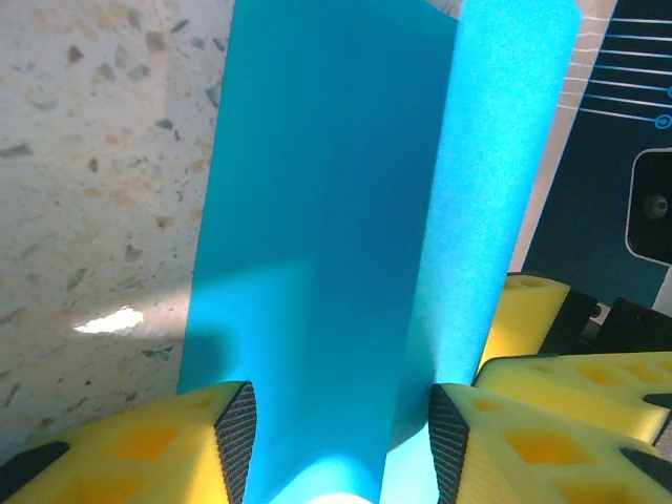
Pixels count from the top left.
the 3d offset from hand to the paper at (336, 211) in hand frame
0.001 m to the left, then 0.041 m up, then 0.014 m forward
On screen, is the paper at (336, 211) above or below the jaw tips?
above
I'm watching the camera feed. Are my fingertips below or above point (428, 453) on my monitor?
above
